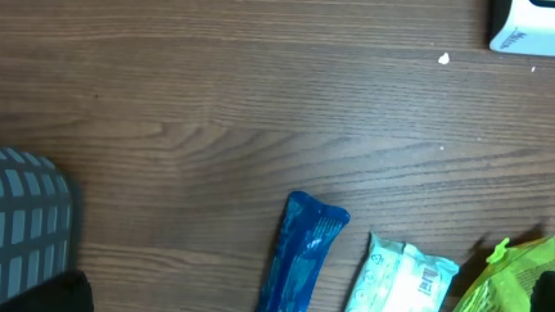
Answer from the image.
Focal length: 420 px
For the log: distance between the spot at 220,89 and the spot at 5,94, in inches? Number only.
8.7

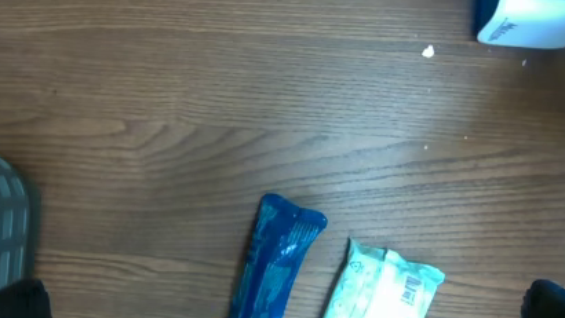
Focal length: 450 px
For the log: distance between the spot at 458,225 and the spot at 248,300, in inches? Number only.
7.9

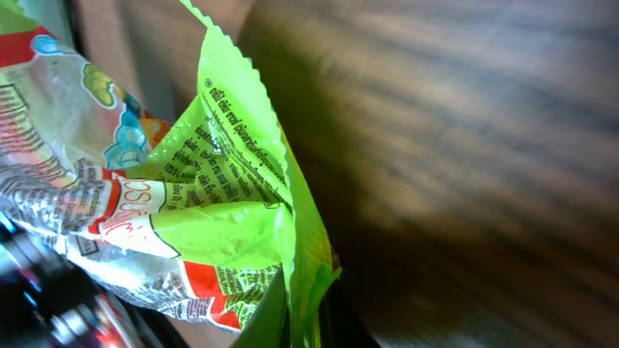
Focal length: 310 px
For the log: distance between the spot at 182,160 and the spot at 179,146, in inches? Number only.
0.2

